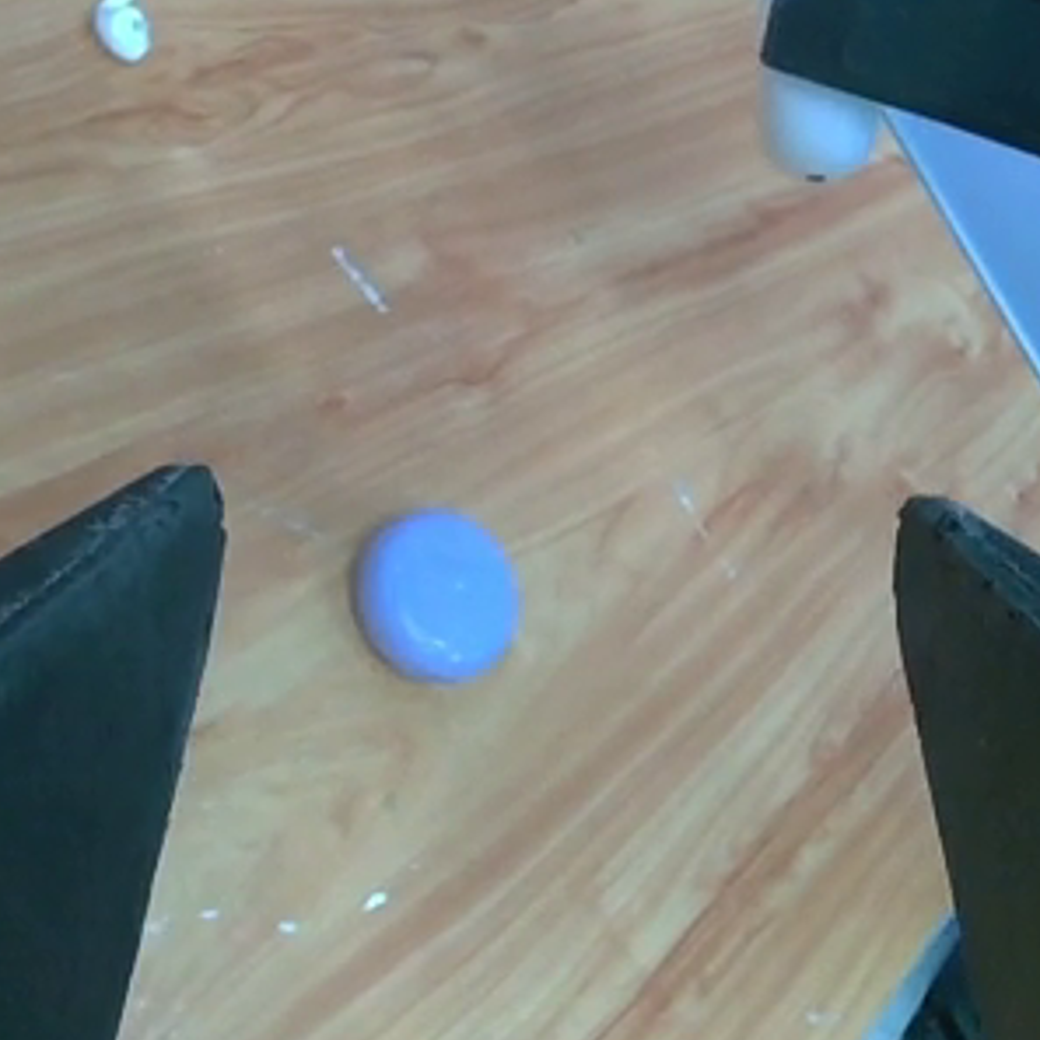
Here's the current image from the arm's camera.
left or right: which way does the round pale purple case at (435, 579) go to reach the white earbud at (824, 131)?
Right.
The white earbud is the goal; which way does the round pale purple case at (435, 579) move relative to the camera: farther or closer?
Closer.
Vertically in the frame, which direction is the white earbud from the round pale purple case at (435, 579): down or up?
Up.
Is the round pale purple case at (435, 579) thinner than 10 cm in width?
Yes.
